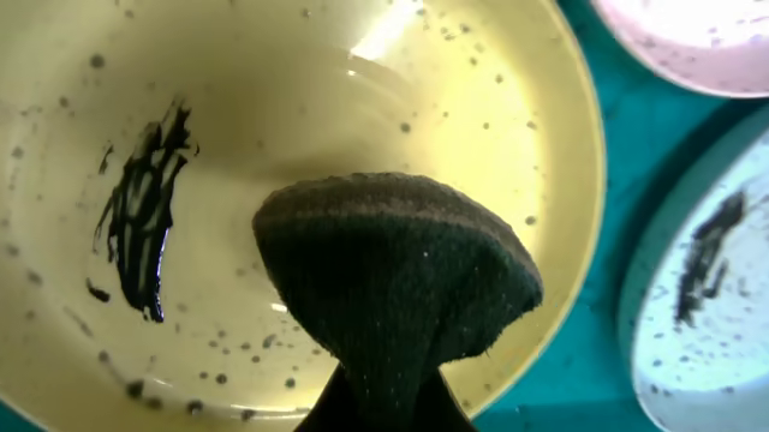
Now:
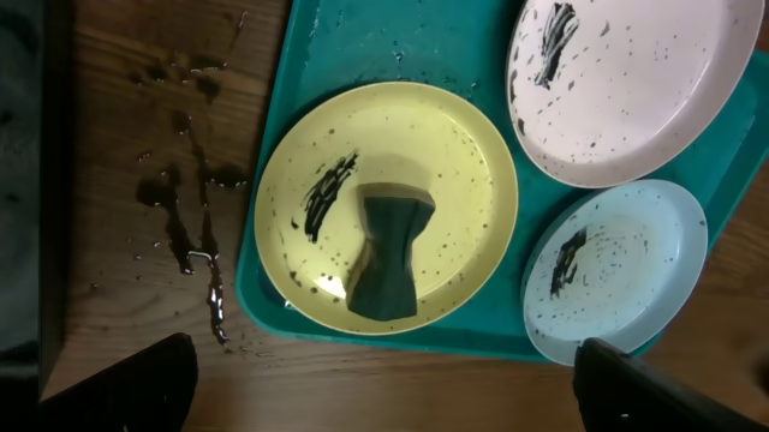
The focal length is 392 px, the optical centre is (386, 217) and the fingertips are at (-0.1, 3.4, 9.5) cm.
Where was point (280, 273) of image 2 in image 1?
[103, 392]
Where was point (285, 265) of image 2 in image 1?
[110, 376]
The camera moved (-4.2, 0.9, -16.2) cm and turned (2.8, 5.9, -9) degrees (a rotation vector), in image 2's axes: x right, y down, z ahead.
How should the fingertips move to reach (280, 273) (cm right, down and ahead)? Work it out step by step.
Same point in image 1: (103, 392)
Lens distortion: small
Without the rotation = (103, 392) rotated by (-2.8, -5.9, 9) degrees = (0, 377)
Parallax in x = 0 - 280 = -280 px
Pixels from centre = 0 - 386 = -386 px
Depth = (focal length * move right - pixels from centre * move ahead) / parallax = (392 * (-4.2) - (-386) * (-16.2)) / (-280) = (-1646.4 - 6253.2) / (-280) = -7899.6 / (-280) = 28.2 cm
Right of the camera = (x - centre x) * depth / focal length = (280 - 386) * 28.2 / 392 = -7.6 cm
Down from the camera = (y - centre y) * depth / focal length = (273 - 217) * 28.2 / 392 = 4.0 cm
From the fingertips = (right, down, depth) - fingertips = (-7.6, 4.0, 28.2) - (-0.1, 3.4, 9.5) = (-7.5, 0.6, 18.7) cm
Would closing now pinch that exact spot? no
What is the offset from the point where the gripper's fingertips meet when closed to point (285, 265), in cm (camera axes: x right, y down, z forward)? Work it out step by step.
Same point in image 1: (110, 376)
Lens distortion: small
Without the rotation = (110, 376) rotated by (-2.8, -5.9, 9) degrees = (12, 360)
Parallax in x = 12 - 285 = -273 px
Pixels from centre = 12 - 386 = -374 px
Depth = (focal length * move right - pixels from centre * move ahead) / parallax = (392 * (-4.2) - (-374) * (-16.2)) / (-273) = (-1646.4 - 6058.8) / (-273) = -7705.2 / (-273) = 28.2 cm
Right of the camera = (x - centre x) * depth / focal length = (285 - 386) * 28.2 / 392 = -7.3 cm
Down from the camera = (y - centre y) * depth / focal length = (265 - 217) * 28.2 / 392 = 3.5 cm
From the fingertips = (right, down, depth) - fingertips = (-7.3, 3.5, 28.2) - (-0.1, 3.4, 9.5) = (-7.2, 0.1, 18.7) cm
Would closing now pinch that exact spot? no
